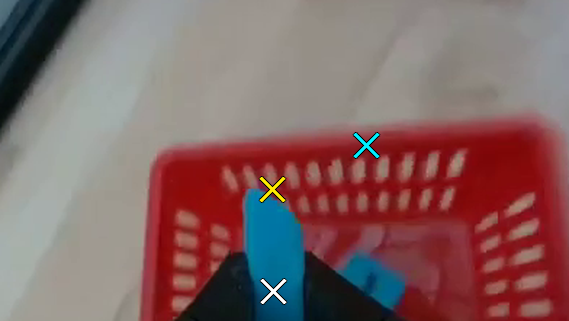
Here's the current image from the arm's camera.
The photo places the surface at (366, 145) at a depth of 14.4 cm.
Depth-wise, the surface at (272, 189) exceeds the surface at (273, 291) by 7.5 cm.
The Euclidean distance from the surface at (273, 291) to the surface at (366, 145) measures 6.7 cm.
